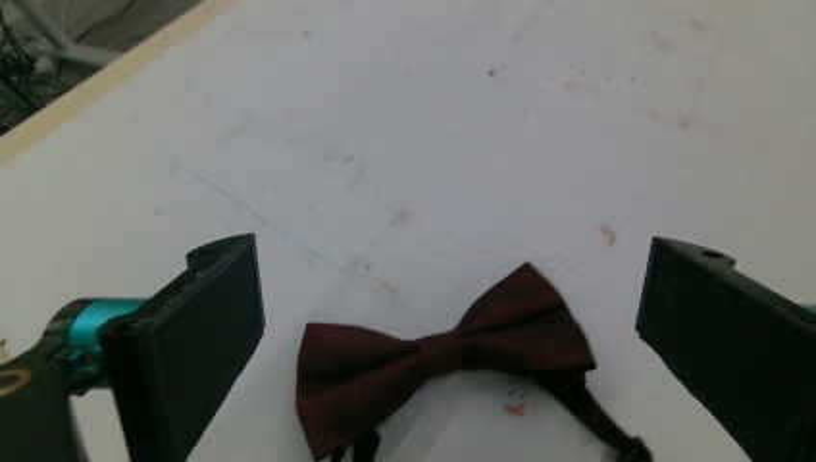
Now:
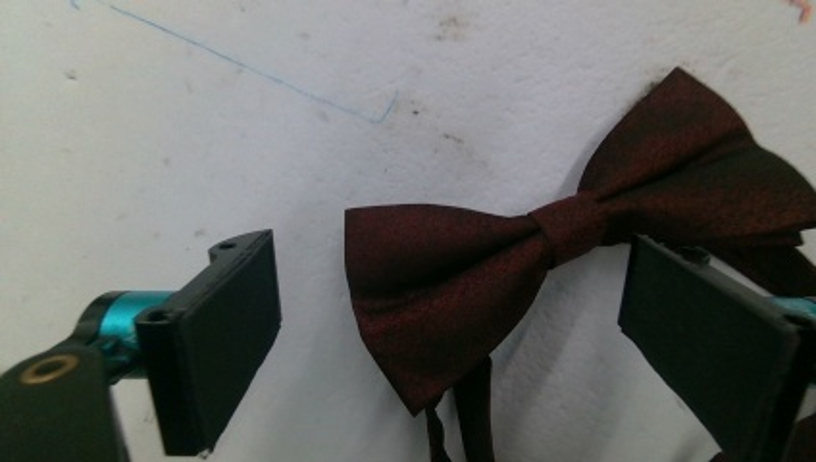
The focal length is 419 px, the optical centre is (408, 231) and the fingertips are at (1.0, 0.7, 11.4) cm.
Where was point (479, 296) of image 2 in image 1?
[373, 389]
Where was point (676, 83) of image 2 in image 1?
[524, 272]
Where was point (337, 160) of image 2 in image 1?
[312, 291]
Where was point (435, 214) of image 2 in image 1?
[360, 333]
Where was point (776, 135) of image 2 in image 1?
[590, 313]
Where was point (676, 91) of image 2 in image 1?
[523, 276]
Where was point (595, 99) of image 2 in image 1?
[482, 274]
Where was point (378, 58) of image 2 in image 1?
[352, 230]
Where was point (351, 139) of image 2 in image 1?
[324, 279]
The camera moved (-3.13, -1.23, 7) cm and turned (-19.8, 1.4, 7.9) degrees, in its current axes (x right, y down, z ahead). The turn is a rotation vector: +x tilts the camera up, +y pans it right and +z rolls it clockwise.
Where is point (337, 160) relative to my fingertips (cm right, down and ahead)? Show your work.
Same point in image 1: (312, 291)
Lens distortion: small
Corrected for the turn = (312, 291) rotated by (19.8, -1.4, -7.9) degrees = (300, 159)
Disparity in x = 300 - 337 = -37 px
Pixels from centre = 300 - 408 = -108 px
Depth = (focal length * move right - pixels from centre * move ahead) / disparity = (419 * (-3.13) - (-108) * 7) / (-37) = (-1311.47 - (-756)) / (-37) = -555.47 / (-37) = 15.0 cm
Right of the camera = (x - centre x) * depth / focal length = (337 - 408) * 15.0 / 419 = -2.5 cm
Down from the camera = (y - centre y) * depth / focal length = (160 - 231) * 15.0 / 419 = -2.5 cm
From the fingertips = (right, down, depth) - fingertips = (-2.5, -2.5, 15.0) - (1.0, 0.7, 11.4) = (-3.5, -3.2, 3.6) cm
Between the fingers? no
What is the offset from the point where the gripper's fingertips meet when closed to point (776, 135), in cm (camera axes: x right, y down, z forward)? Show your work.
Same point in image 1: (590, 313)
Lens distortion: small
Corrected for the turn = (590, 313) rotated by (19.8, -1.4, -7.9) degrees = (578, 142)
Disparity in x = 578 - 776 = -198 px
Pixels from centre = 578 - 408 = 170 px
Depth = (focal length * move right - pixels from centre * move ahead) / disparity = (419 * (-3.13) - 170 * 7) / (-198) = (-1311.47 - 1190) / (-198) = -2501.47 / (-198) = 12.6 cm
Right of the camera = (x - centre x) * depth / focal length = (776 - 408) * 12.6 / 419 = 11.1 cm
Down from the camera = (y - centre y) * depth / focal length = (135 - 231) * 12.6 / 419 = -2.9 cm
From the fingertips = (right, down, depth) - fingertips = (11.1, -2.9, 12.6) - (1.0, 0.7, 11.4) = (10.1, -3.6, 1.2) cm
Between the fingers? no
